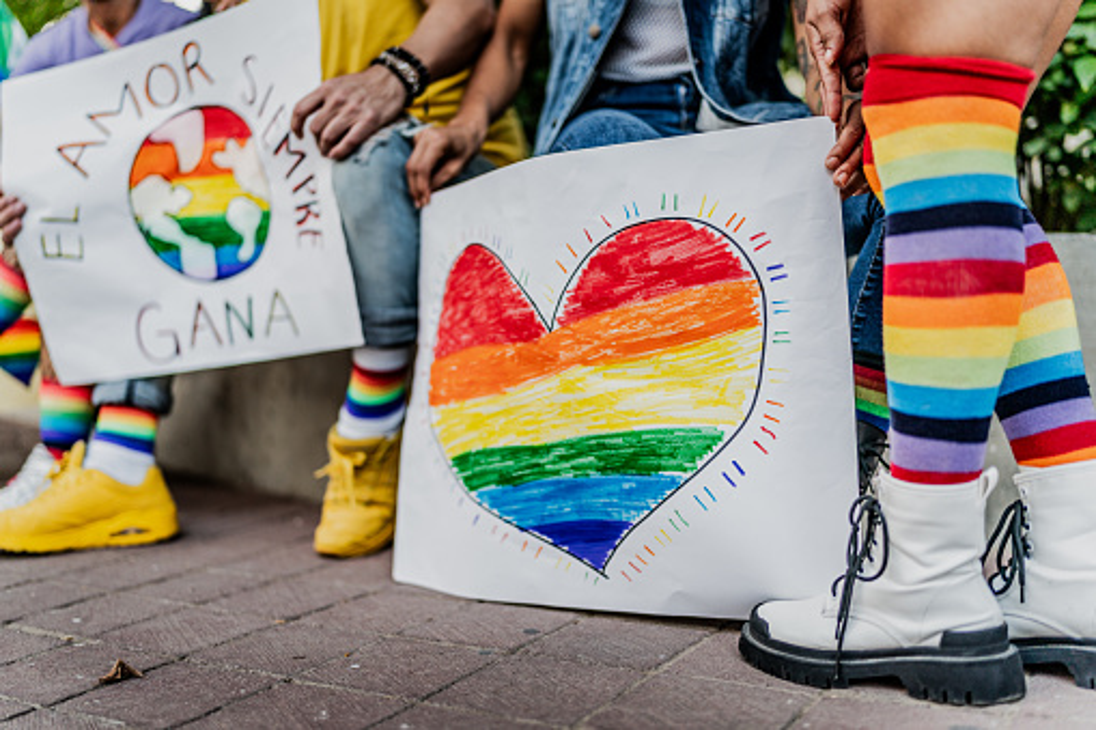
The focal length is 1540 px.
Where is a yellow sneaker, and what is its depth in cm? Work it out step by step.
Position in the image: (358, 496)
Edges: (347, 556), (369, 440)
Size in the image = √((369 − 347)² + (556 − 440)²) = 118 px
Physical size ≈ 13.6 cm
Distance = focal length × physical size ÷ size in the image = 1540 × 13.6 ÷ 118 = 177.5 cm
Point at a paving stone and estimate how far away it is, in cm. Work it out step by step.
Position in the image: (401, 666)
Edges: (306, 675), (494, 660)
Size in the image = √((494 − 306)² + (675 − 660)²) = 189 px
Physical size ≈ 16.1 cm
Distance = focal length × physical size ÷ size in the image = 1540 × 16.1 ÷ 189 = 131.2 cm
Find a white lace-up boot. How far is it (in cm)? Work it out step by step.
Position in the image: (901, 604)
Edges: (761, 668), (980, 567)
Size in the image = √((980 − 761)² + (668 − 567)²) = 241 px
Physical size ≈ 19.1 cm
Distance = focal length × physical size ÷ size in the image = 1540 × 19.1 ÷ 241 = 122.0 cm
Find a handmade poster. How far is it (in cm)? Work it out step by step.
Position in the image: (636, 380)
Edges: (520, 599), (769, 125)
Size in the image = √((769 − 520)² + (599 − 125)²) = 535 px
Physical size ≈ 49.1 cm
Distance = focal length × physical size ÷ size in the image = 1540 × 49.1 ÷ 535 = 141.3 cm
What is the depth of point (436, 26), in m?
1.749
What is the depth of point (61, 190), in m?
1.816
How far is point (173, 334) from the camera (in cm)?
177.0
